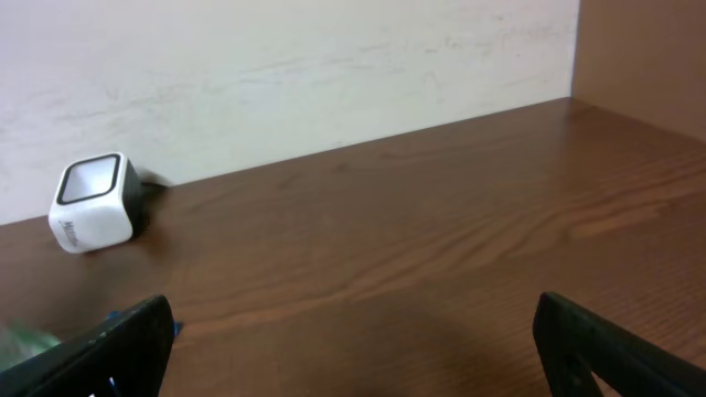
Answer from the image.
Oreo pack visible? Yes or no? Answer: no
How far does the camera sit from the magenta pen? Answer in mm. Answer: not in this picture
